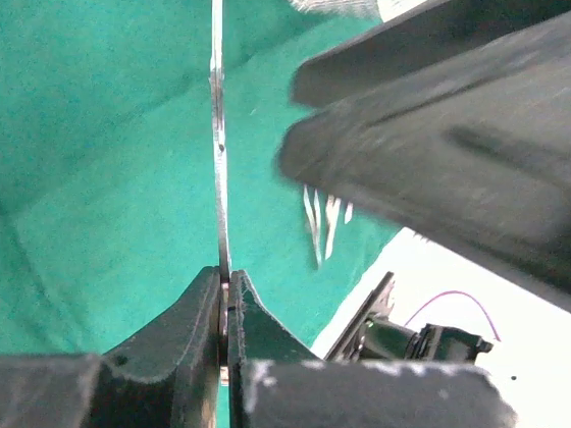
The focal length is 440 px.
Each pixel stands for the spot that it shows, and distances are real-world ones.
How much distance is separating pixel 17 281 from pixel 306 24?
0.238 meters

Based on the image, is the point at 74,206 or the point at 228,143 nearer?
the point at 74,206

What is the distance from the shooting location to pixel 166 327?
0.291 feet

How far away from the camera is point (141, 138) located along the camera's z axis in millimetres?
208

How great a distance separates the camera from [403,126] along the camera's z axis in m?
0.088

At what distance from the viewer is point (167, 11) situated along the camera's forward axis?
0.670 ft

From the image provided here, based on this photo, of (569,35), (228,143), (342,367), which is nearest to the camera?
(342,367)

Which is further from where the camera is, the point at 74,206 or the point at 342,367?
the point at 74,206

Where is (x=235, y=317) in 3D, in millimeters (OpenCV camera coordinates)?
(-11, 23, 97)

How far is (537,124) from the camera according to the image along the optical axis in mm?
86

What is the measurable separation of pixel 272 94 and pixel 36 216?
0.559 ft

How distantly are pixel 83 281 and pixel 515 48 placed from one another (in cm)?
18.8

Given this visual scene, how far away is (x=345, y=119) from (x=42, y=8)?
0.441ft

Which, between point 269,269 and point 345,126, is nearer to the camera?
point 345,126

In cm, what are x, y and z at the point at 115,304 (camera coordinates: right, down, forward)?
(-8.7, 4.6, 21.7)

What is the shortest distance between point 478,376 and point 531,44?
0.232 feet

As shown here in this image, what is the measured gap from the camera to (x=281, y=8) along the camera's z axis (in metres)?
0.277

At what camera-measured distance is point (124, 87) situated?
0.635 feet

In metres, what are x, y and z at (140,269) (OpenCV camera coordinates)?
(-0.077, 0.029, 0.226)

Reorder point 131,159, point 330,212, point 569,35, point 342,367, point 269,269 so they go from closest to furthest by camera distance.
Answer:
point 342,367 < point 569,35 < point 131,159 < point 269,269 < point 330,212

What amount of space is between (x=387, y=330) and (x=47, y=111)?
1.528 ft

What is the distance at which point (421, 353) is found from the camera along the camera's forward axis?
50.1cm

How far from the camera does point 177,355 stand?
0.075 meters
